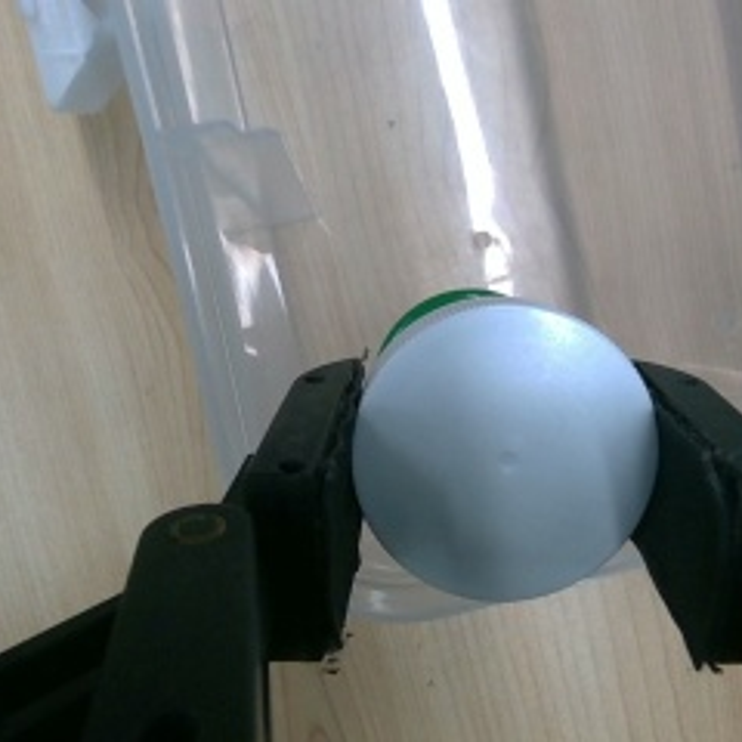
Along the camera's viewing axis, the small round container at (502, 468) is 86 mm out.
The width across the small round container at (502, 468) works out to 40 mm.
